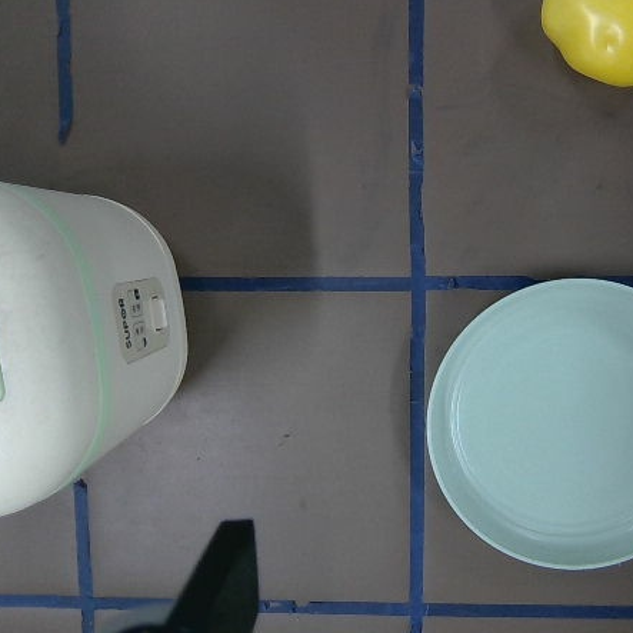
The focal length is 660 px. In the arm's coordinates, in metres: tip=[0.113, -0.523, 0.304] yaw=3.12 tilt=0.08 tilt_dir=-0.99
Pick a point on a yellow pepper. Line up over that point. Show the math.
Yellow pepper: at (612, 22)
Where the gripper would land: (442, 362)
Gap right in the image ≈ 0.107 m
Gap up in the image ≈ 0.212 m
Image right, in the arm's axes = (cos(yaw), sin(yaw)) = (cos(3.12), sin(3.12)) = (-1.000, 0.022)
Image up, in the arm's axes = (-sin(yaw), cos(yaw)) = (-0.022, -1.000)
Move = gap right × image right + gap up × image up = 0.107 × (-1.000, 0.022) + 0.212 × (-0.022, -1.000) = (-0.112, -0.210) m
Target = tip + move = (0.113, -0.523) + (-0.112, -0.210) = (0.001, -0.733) m
Distance to move = √((-0.112)² + (-0.210)²) = 0.238 m
Lined up to begin with (within 0.02 m)? 0.238 ≥ 0.02, so no
